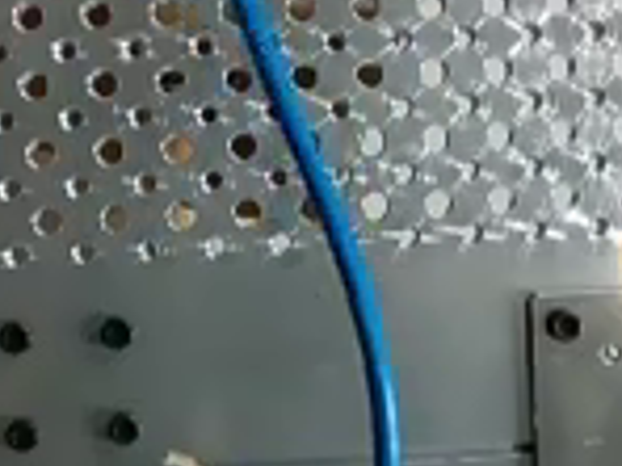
(1) Checking: how far is point [363, 23] from my camera right now?
Solution: 39.3 cm
(2) i need the depth for point [287, 287]
Solution: 39.4 cm
(3) Quick one: depth of point [535, 69]?
Solution: 39.4 cm
(4) Camera-to-point [136, 342] range?
Solution: 39.4 cm
(5) Distance from point [39, 342] to point [434, 161]?
Solution: 13.3 cm
